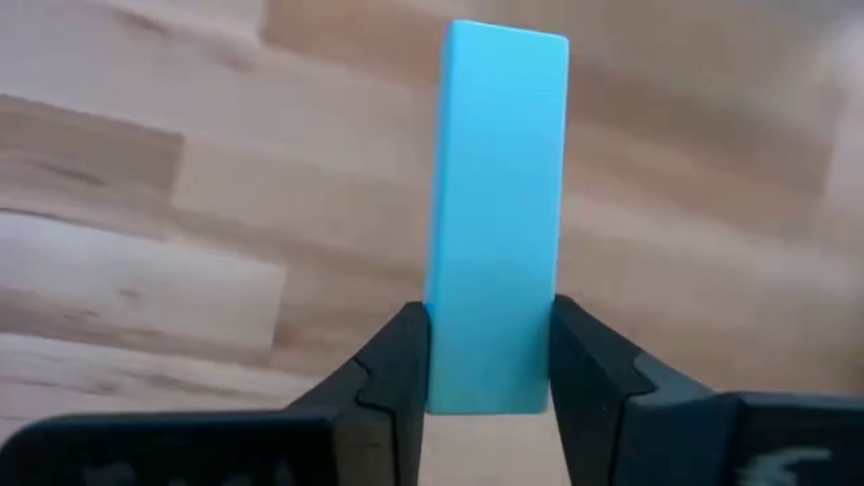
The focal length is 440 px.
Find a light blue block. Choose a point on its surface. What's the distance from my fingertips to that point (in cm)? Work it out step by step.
Where the fingertips would meet: pixel (483, 317), depth ≈ 10.9 cm
Light blue block: pixel (502, 103), depth ≈ 10.2 cm
Forward = object depth - fingertip depth = 10.2 - 10.9 = -0.7 cm
Right of the fingertips ≈ 0.4 cm
Down from the fingertips ≈ -5.1 cm
Straight-line distance = √(forward² + right² + down²) = √((-0.7)² + 0.4² + (-5.1)²) = 5.2 cm
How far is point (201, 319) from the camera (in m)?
0.178
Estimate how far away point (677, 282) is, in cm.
21.5
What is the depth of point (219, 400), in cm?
17.9
